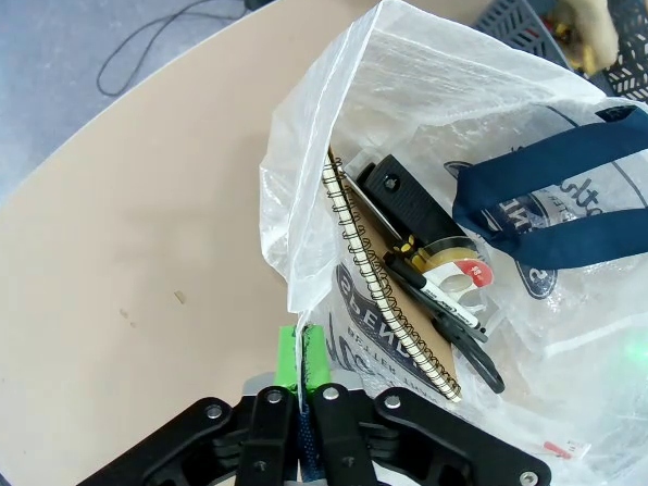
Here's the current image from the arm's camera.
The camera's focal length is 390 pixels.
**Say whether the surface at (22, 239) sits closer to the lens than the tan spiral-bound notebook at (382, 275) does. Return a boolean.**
false

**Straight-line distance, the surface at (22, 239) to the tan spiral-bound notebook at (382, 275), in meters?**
0.345

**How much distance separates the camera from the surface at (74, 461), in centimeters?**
32.6

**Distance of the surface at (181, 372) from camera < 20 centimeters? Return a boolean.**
false

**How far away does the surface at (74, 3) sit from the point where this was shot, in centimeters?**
103.6

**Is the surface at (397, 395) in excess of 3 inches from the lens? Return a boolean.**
true

